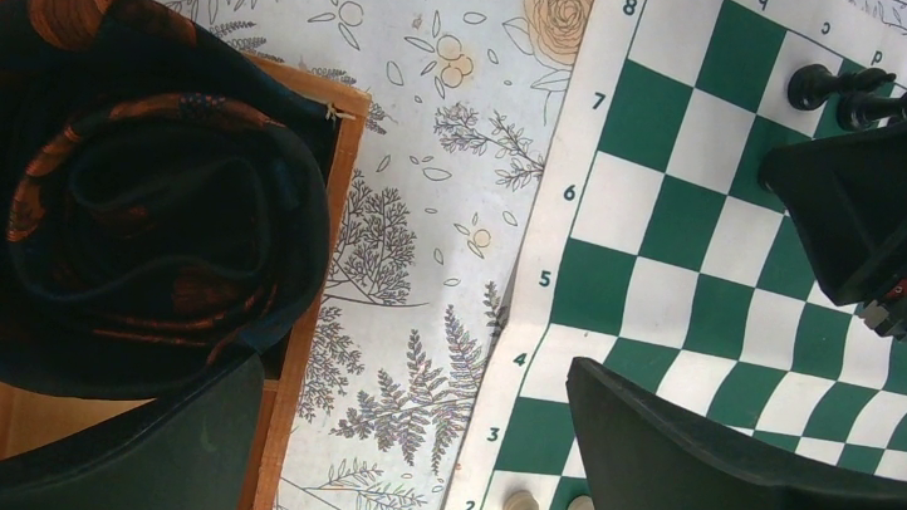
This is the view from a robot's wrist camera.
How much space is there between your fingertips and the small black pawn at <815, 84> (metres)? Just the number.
0.221
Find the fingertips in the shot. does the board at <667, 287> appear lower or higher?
higher
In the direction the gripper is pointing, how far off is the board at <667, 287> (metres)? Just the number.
0.082
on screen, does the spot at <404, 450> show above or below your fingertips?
below
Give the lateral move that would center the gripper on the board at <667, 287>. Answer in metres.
right 0.114
